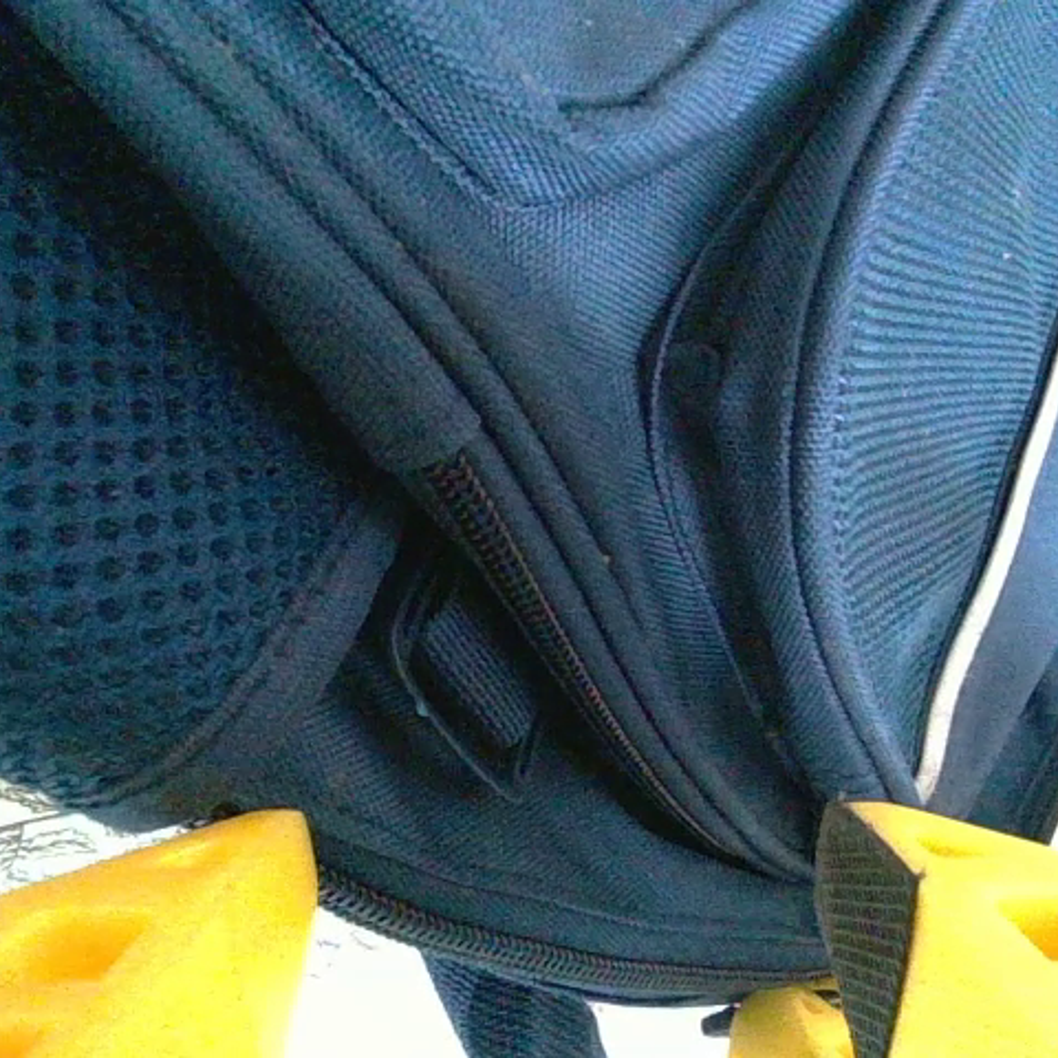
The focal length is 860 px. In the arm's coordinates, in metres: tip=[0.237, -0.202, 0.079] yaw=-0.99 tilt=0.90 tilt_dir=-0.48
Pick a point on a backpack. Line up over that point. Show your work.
Backpack: pixel (545, 446)
Going straight down, the gripper lands at: (455, 800)
Offset right in the image ≈ 0.000 m
Offset up in the image ≈ 0.043 m
Image right, in the arm's axes = (cos(yaw), sin(yaw)) = (cos(-0.99), sin(-0.99)) = (0.549, -0.836)
Image up, in the arm's axes = (-sin(yaw), cos(yaw)) = (0.836, 0.549)
Move = offset right × image right + offset up × image up = 0.000 × (0.549, -0.836) + 0.043 × (0.836, 0.549) = (0.036, 0.024) m
New position = tip + move = (0.237, -0.202) + (0.036, 0.024) = (0.273, -0.178) m
Distance to move = √(0.036² + 0.024²) = 0.043 m
Lined up already (within 0.02 m)? 0.043 ≥ 0.02, so no
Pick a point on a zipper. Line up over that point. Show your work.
Zipper: pixel (463, 497)
Going straight down, the gripper lands at: (455, 800)
Offset right in the image ≈ -0.009 m
Offset up in the image ≈ 0.038 m
Image right, in the arm's axes = (cos(yaw), sin(yaw)) = (cos(-0.99), sin(-0.99)) = (0.549, -0.836)
Image up, in the arm's axes = (-sin(yaw), cos(yaw)) = (0.836, 0.549)
Move = offset right × image right + offset up × image up = -0.009 × (0.549, -0.836) + 0.038 × (0.836, 0.549) = (0.027, 0.028) m
New position = tip + move = (0.237, -0.202) + (0.027, 0.028) = (0.264, -0.174) m
Distance to move = √(0.027² + 0.028²) = 0.039 m
Lined up already (within 0.02 m)? 0.039 ≥ 0.02, so no
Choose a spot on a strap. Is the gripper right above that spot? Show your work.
Strap: pixel (501, 1019)
Going straight down, the gripper lands at: (455, 800)
Offset right in the image ≈ 0.031 m
Offset up in the image ≈ -0.056 m
Image right, in the arm's axes = (cos(yaw), sin(yaw)) = (cos(-0.99), sin(-0.99)) = (0.549, -0.836)
Image up, in the arm's axes = (-sin(yaw), cos(yaw)) = (0.836, 0.549)
Move = offset right × image right + offset up × image up = 0.031 × (0.549, -0.836) + (-0.056) × (0.836, 0.549) = (-0.030, -0.057) m
New position = tip + move = (0.237, -0.202) + (-0.030, -0.057) = (0.207, -0.259) m
Distance to move = √((-0.030)² + (-0.057)²) = 0.064 m
Lined up (within 0.02 m)? 0.064 ≥ 0.02, so no
